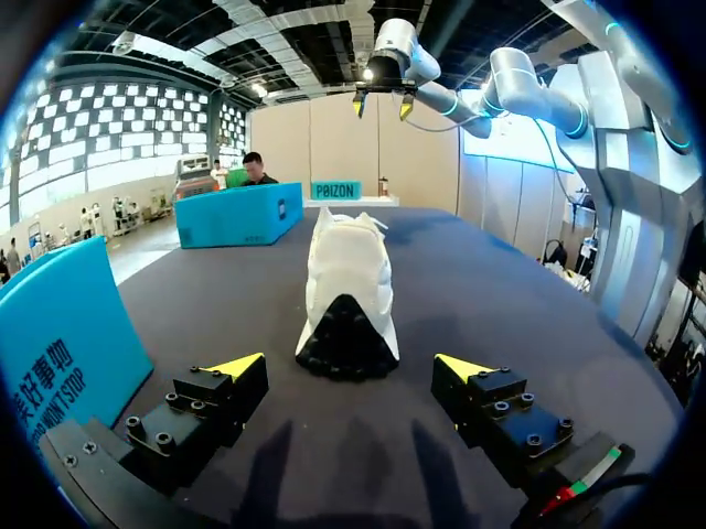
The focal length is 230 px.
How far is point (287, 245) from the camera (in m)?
0.54
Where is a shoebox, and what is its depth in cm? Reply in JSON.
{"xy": [250, 215], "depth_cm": 50.7}
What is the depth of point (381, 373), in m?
0.18
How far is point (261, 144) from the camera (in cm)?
234.8
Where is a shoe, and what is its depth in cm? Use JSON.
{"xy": [349, 338], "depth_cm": 16.9}
